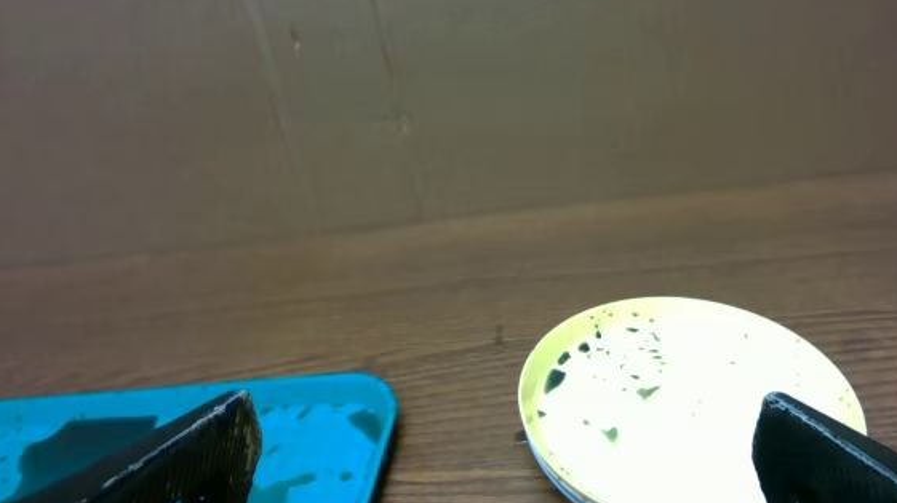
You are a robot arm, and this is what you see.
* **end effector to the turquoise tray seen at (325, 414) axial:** 20.3cm
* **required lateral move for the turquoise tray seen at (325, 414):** Left
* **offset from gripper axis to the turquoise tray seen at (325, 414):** Left: 12.6cm, down: 19.7cm
